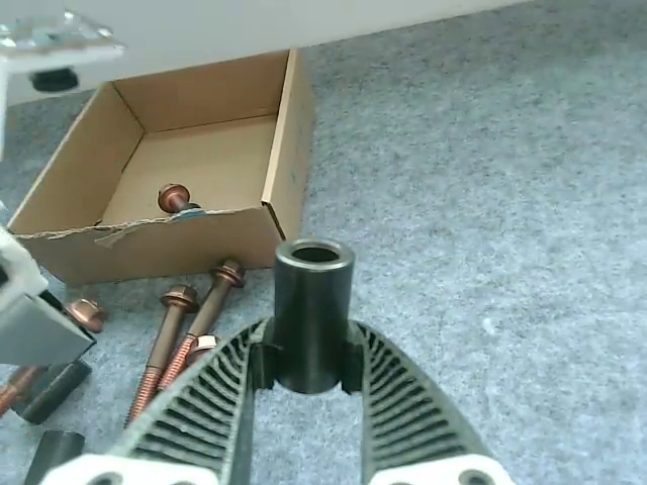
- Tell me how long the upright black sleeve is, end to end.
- 3.8 centimetres
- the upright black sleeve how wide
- 1.7 centimetres
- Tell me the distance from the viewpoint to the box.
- 33.5 centimetres
